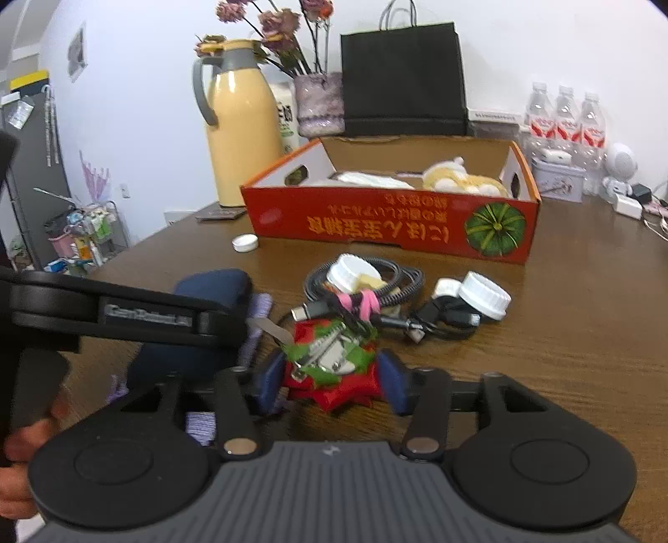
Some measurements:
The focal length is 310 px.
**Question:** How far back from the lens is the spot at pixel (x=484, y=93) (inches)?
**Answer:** Close to 21 inches.

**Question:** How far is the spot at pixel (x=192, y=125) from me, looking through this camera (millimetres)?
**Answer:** Close to 938 millimetres.

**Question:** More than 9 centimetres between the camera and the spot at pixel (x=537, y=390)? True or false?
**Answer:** True

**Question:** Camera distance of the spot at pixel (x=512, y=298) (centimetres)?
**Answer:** 23 centimetres.

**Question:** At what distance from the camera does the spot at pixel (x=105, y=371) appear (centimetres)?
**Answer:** It's about 20 centimetres away.

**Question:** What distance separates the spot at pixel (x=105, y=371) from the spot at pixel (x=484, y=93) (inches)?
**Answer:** It's about 30 inches.

